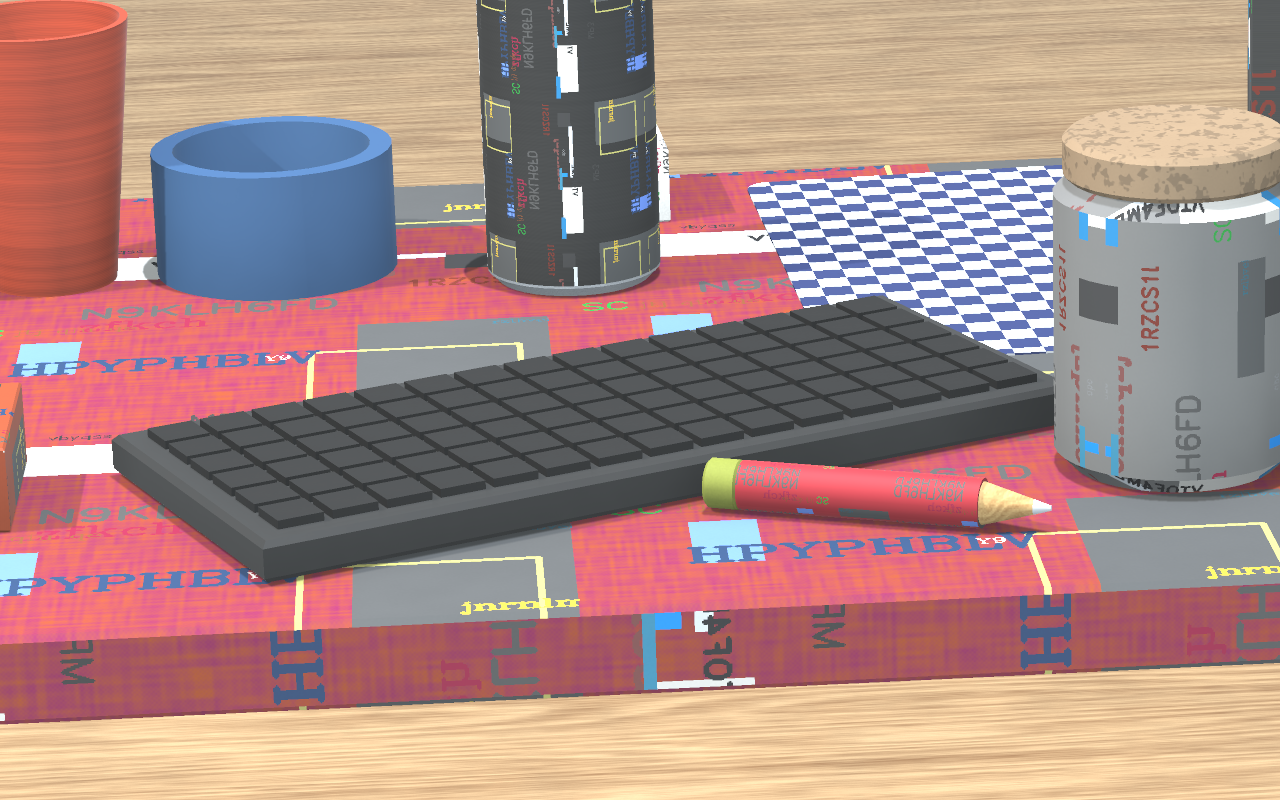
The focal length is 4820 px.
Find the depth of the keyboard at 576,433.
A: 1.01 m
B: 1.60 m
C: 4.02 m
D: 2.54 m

B

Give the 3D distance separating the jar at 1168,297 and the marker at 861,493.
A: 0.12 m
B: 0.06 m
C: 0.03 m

A

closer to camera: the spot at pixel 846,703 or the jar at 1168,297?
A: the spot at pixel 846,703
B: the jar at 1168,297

B

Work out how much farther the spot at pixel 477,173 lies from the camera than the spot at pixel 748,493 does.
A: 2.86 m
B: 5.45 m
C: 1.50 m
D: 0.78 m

A

